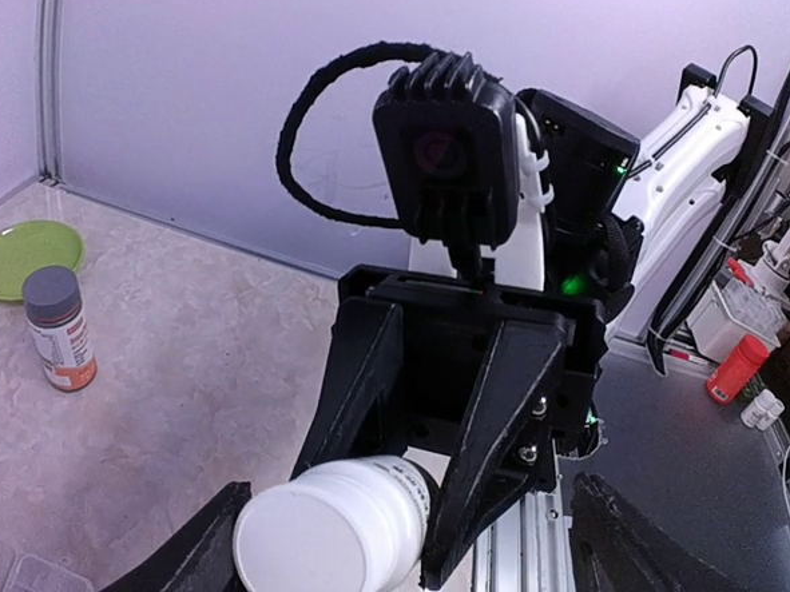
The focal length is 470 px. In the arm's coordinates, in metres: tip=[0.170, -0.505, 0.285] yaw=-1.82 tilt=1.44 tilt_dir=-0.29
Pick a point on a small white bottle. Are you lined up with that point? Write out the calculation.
Small white bottle: pixel (341, 528)
Where the gripper would land, going straight down: (415, 505)
Gap right in the image ≈ -0.017 m
Gap up in the image ≈ -0.015 m
Image right, in the arm's axes = (cos(yaw), sin(yaw)) = (cos(-1.82), sin(-1.82)) = (-0.247, -0.969)
Image up, in the arm's axes = (-sin(yaw), cos(yaw)) = (0.969, -0.247)
Move = gap right · image right + gap up · image up = -0.017 · (-0.247, -0.969) + (-0.015) · (0.969, -0.247) = (-0.010, 0.020) m
Target = tip + move = (0.170, -0.505) + (-0.010, 0.020) = (0.160, -0.485) m
Length of the move = √((-0.010)² + 0.020²) = 0.022 m
Lined up (within 0.02 m)? 0.022 ≥ 0.02, so no
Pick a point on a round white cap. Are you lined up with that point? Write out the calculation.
Round white cap: pixel (296, 544)
Where the gripper would land, going straight down: (415, 505)
Gap right in the image ≈ -0.024 m
Gap up in the image ≈ -0.016 m
Image right, in the arm's axes = (cos(yaw), sin(yaw)) = (cos(-1.82), sin(-1.82)) = (-0.247, -0.969)
Image up, in the arm's axes = (-sin(yaw), cos(yaw)) = (0.969, -0.247)
Move = gap right · image right + gap up · image up = -0.024 · (-0.247, -0.969) + (-0.016) · (0.969, -0.247) = (-0.010, 0.027) m
Target = tip + move = (0.170, -0.505) + (-0.010, 0.027) = (0.160, -0.478) m
Length of the move = √((-0.010)² + 0.027²) = 0.029 m
Lined up (within 0.02 m)? 0.029 ≥ 0.02, so no
